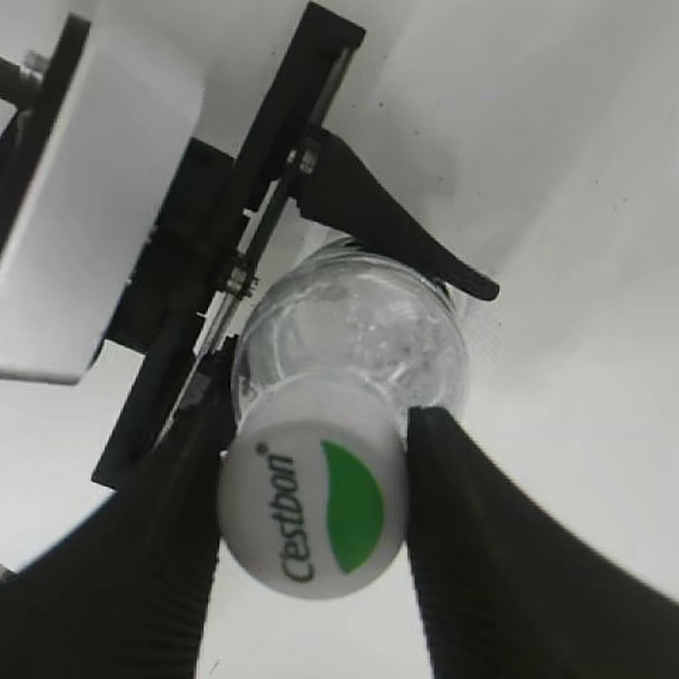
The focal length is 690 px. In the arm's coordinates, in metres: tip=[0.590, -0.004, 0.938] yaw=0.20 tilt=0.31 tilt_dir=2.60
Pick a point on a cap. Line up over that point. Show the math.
Cap: at (311, 497)
Where the gripper would land: (316, 458)
Gap right in the image: about 0.004 m
Gap up in the image: about 0.002 m
Image right, in the arm's axes = (cos(yaw), sin(yaw)) = (cos(0.20), sin(0.20)) = (0.980, 0.199)
Image up, in the arm's axes = (-sin(yaw), cos(yaw)) = (-0.199, 0.980)
Move = gap right * image right + gap up * image up = 0.004 * (0.980, 0.199) + 0.002 * (-0.199, 0.980) = (0.004, 0.003) m
Target = tip + move = (0.590, -0.004) + (0.004, 0.003) = (0.594, -0.001) m
Length of the move = sqrt(0.004^2 + 0.003^2) = 0.005 m
Already lined up (within 0.02 m)? 0.005 < 0.02, so yes
